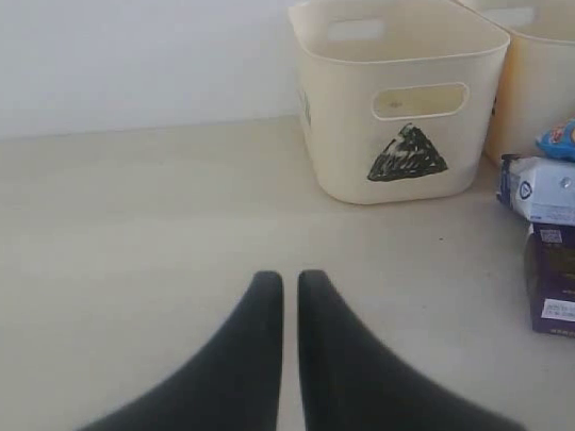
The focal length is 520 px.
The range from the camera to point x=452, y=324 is 37 cm.
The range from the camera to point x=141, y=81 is 64 cm.
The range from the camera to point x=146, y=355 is 36 cm.
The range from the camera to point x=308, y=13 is 59 cm.
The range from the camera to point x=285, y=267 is 43 cm.
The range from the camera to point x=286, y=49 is 63 cm.
